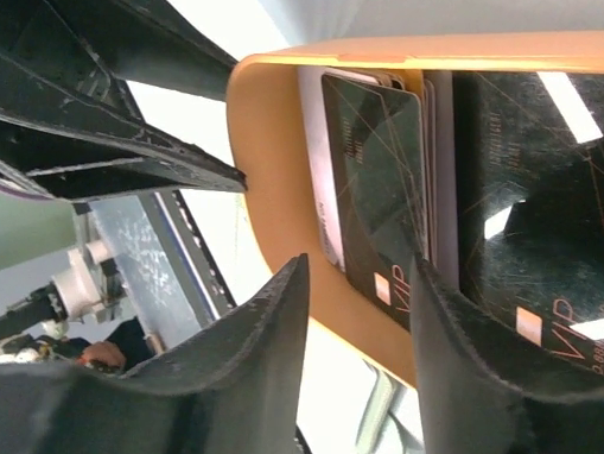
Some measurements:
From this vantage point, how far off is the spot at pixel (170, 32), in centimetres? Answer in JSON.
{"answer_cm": 19.4}

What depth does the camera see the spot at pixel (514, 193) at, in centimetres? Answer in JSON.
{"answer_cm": 12.8}

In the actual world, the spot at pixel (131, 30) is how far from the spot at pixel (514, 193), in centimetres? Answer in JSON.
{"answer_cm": 15.4}

